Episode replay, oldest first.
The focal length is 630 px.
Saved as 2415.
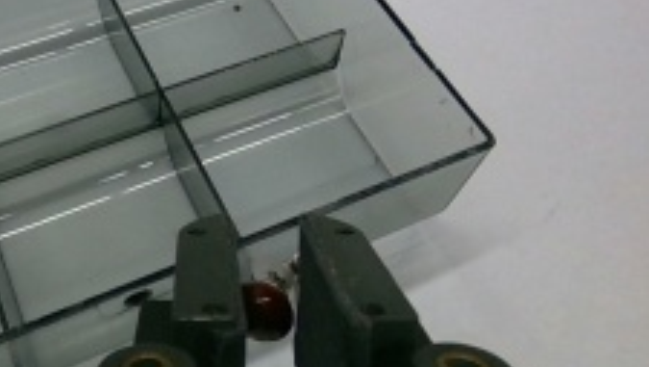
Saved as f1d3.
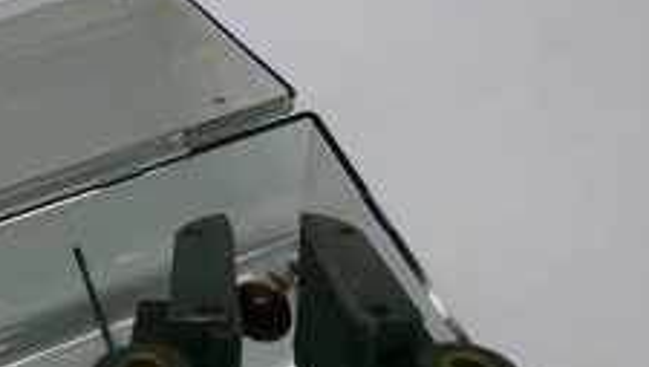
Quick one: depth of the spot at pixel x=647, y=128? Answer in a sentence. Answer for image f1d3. The depth at the spot at pixel x=647, y=128 is 0.228 m.
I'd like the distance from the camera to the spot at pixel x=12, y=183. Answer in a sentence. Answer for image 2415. The estimated depth of the spot at pixel x=12, y=183 from the camera is 0.172 m.
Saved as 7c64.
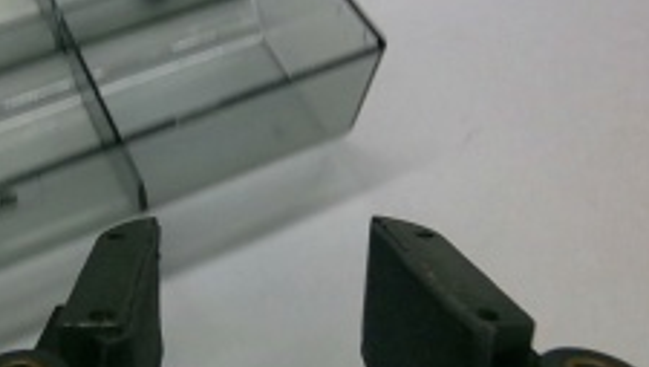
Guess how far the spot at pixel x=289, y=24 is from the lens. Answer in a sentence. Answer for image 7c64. From the lens, the spot at pixel x=289, y=24 is about 0.183 m away.
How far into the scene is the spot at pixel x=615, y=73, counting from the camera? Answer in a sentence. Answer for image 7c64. From the lens, the spot at pixel x=615, y=73 is about 0.221 m away.
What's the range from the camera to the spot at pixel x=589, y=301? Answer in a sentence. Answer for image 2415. Measured from the camera, the spot at pixel x=589, y=301 is 0.191 m away.
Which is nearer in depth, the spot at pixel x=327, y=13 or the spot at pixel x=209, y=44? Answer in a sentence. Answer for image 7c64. The spot at pixel x=327, y=13 and the spot at pixel x=209, y=44 differ in depth, and the closer of them is the spot at pixel x=327, y=13.
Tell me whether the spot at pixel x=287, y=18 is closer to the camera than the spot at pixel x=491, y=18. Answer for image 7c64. Yes.
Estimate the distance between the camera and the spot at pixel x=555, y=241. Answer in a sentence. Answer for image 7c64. The distance from the camera to the spot at pixel x=555, y=241 is 0.184 m.
